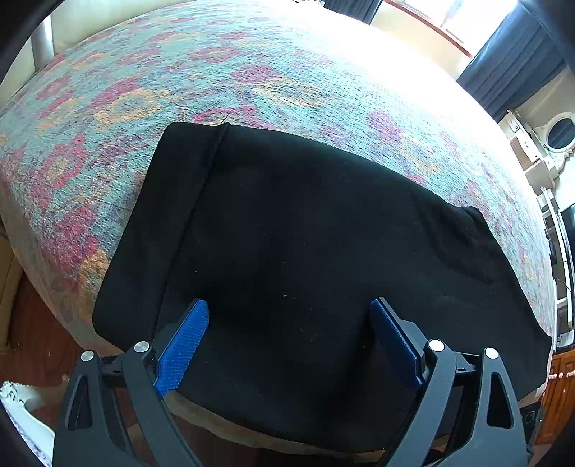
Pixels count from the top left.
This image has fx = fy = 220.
Operator: How far does the black pants at <288, 223> lie from the point of view of this shot? In inches, please.
Robot: Approx. 5 inches.
Operator: How far apart are the spot at <371, 91> and the black pants at <288, 223> in real space, point to point? In inches, please.
Robot: Approx. 12 inches.
Operator: does the spot at <353, 328> exceed 2 inches in distance from the camera
Write 1 for yes and 0 for no.
Robot: 1
Operator: What distance is the spot at <326, 207> from the camera at? In inches, please.
Robot: Approx. 5 inches.
Operator: What's the spatial distance between the spot at <326, 207> and the spot at <281, 110>? In inches, please.
Robot: Approx. 5 inches.
Operator: quick q: the spot at <406, 209> farther from cam than the spot at <236, 416>? Write 1 for yes and 0 for no.
Robot: 1
Operator: What's nearer the camera in this picture, the spot at <371, 91> or the spot at <281, 110>?
Robot: The spot at <281, 110>.
Operator: Please determine how far apart the spot at <236, 416> and the spot at <406, 209> are. In inches, please.
Robot: Approx. 7 inches.
